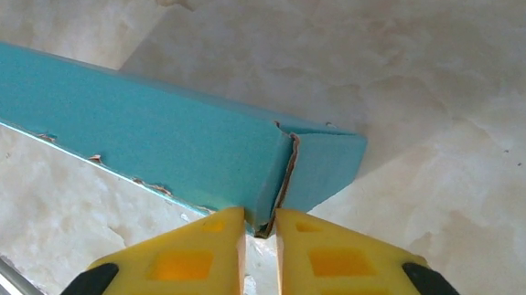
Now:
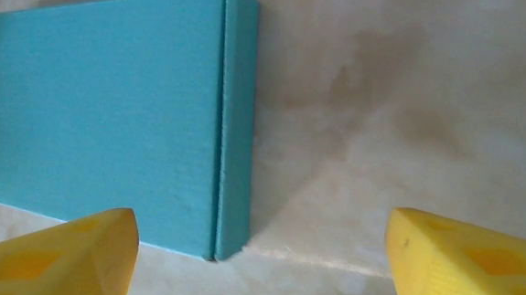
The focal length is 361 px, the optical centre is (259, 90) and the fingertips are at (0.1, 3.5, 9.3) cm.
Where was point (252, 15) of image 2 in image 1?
[359, 146]
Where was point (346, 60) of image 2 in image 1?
[432, 228]
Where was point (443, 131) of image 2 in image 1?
out of view
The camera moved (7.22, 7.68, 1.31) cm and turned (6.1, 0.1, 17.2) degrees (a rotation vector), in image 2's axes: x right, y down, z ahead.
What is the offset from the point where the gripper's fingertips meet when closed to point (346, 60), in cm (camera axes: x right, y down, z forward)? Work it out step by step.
In image 1: (432, 228)
Lens distortion: small
With the camera's turn undone = (432, 228) rotated by (-6.1, -0.1, -17.2) degrees = (478, 212)
Disparity in y = 212 - 60 = 152 px
Pixels from centre = 212 - 90 = 122 px
Depth = (focal length * move down - pixels from centre * move ahead) / disparity = (361 * 7.68 - 122 * 1.31) / 152 = (2772.48 - 159.82) / 152 = 2612.66 / 152 = 17.2 cm
Right of the camera = (x - centre x) * depth / focal length = (346 - 259) * 17.2 / 361 = 4.1 cm
Down from the camera = (y - centre y) * depth / focal length = (60 - 90) * 17.2 / 361 = -1.4 cm
Offset = (right, down, depth) - fingertips = (4.1, -1.4, 17.2) - (0.1, 3.5, 9.3) = (4.0, -4.9, 7.9) cm
Between the fingers? no
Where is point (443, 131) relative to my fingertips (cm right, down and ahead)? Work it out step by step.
In image 1: out of view, so can't triangulate
Estimated depth: about 15.1 cm
Right of the camera = (x - centre x) * depth / focal length = (443 - 259) * 15.1 / 361 = 7.7 cm
Down from the camera = (y - centre y) * depth / focal length = (131 - 90) * 15.1 / 361 = 1.7 cm
Offset = (right, down, depth) - fingertips = (7.7, 1.7, 15.1) - (0.1, 3.5, 9.3) = (7.6, -1.8, 5.8) cm
Between the fingers? no
